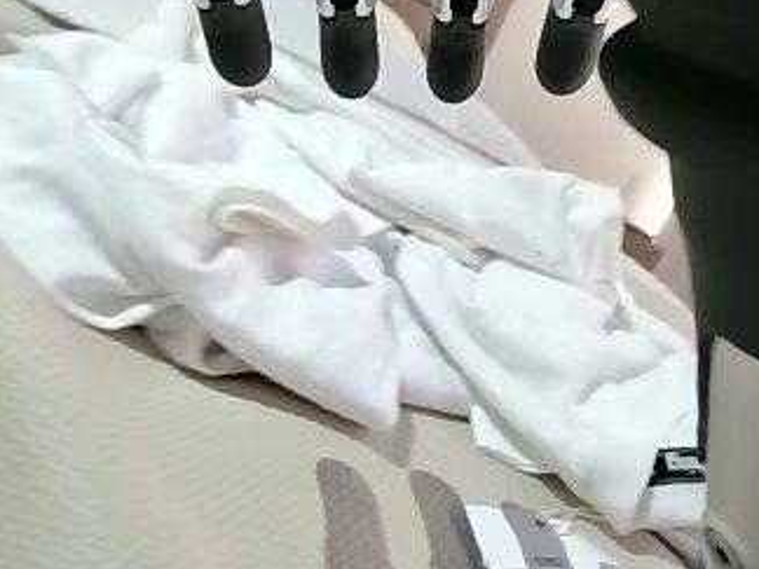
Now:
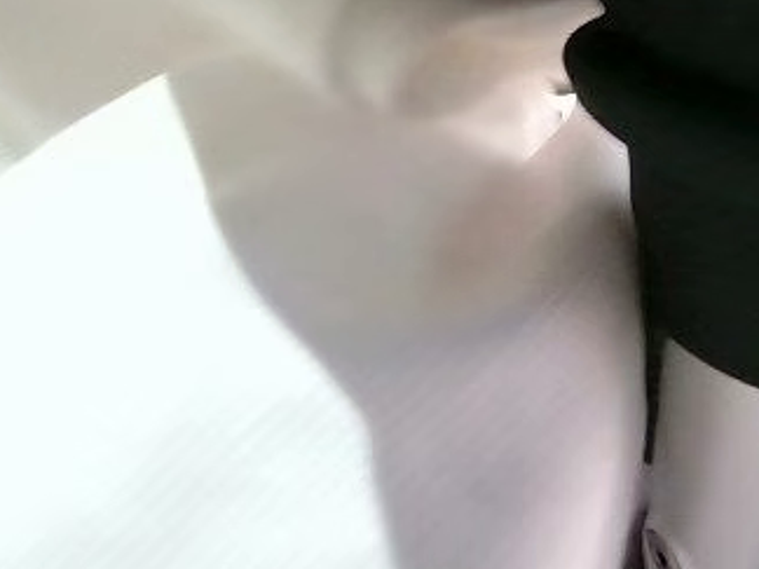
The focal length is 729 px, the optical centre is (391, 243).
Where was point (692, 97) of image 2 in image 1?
on the gripper
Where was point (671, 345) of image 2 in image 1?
on the gripper
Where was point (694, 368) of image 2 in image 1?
on the gripper
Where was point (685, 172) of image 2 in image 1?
on the gripper
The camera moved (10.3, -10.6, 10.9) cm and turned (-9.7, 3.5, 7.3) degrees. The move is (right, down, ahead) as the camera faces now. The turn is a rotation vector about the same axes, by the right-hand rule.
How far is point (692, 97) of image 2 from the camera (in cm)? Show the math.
In image 1: it moves with the camera, so can't triangulate
Depth ≈ 5.7 cm
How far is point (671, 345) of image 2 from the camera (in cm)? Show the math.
In image 1: it moves with the camera, so can't triangulate
Depth ≈ 7.5 cm
